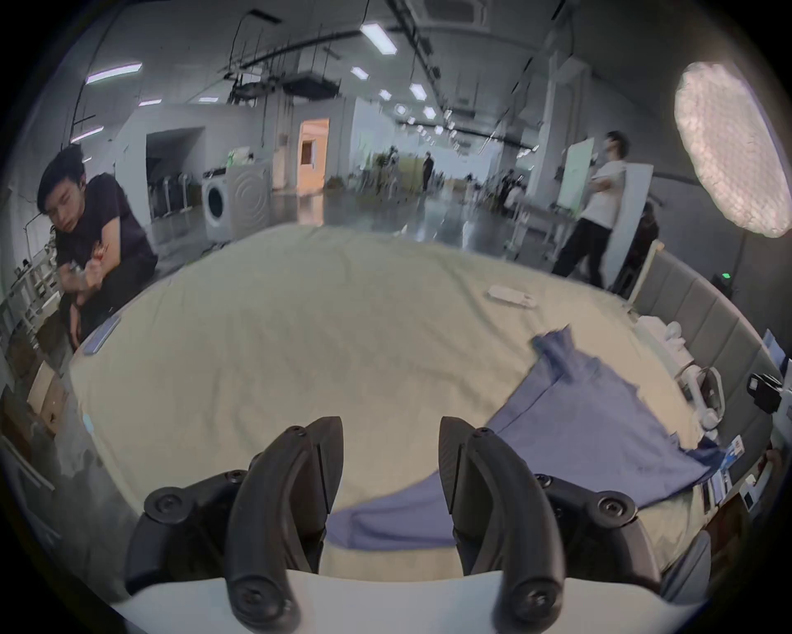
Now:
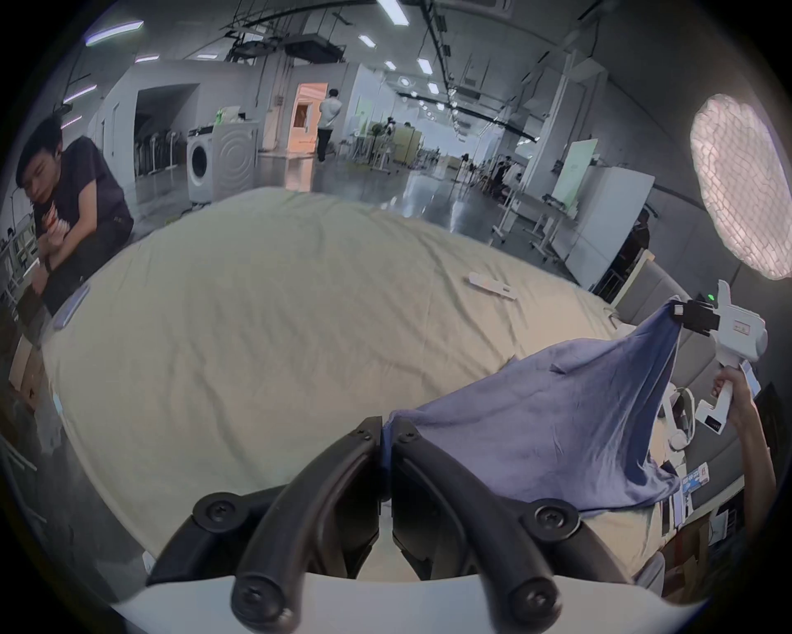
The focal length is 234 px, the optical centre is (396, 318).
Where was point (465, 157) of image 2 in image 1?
[469, 178]
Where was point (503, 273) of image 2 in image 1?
[521, 284]
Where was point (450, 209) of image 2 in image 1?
[461, 230]
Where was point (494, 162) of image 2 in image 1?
[498, 178]
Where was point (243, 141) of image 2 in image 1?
[256, 181]
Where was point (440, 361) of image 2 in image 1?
[473, 368]
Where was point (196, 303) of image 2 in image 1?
[236, 330]
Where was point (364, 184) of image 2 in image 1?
[375, 214]
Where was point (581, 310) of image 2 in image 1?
[600, 309]
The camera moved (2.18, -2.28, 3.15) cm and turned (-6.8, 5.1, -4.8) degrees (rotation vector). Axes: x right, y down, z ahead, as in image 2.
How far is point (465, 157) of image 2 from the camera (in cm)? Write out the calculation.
In image 1: (469, 178)
Lens distortion: too large to triangulate
Depth: about 550.6 cm
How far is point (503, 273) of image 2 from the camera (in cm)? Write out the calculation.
In image 1: (521, 284)
Lens distortion: too large to triangulate
Depth: about 74.5 cm
